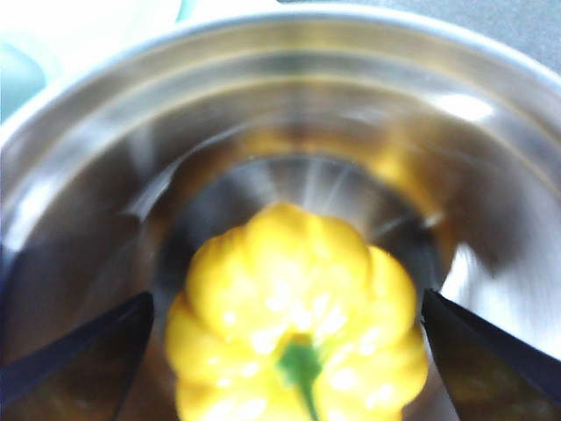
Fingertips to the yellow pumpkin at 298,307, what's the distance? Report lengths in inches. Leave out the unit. 1.0
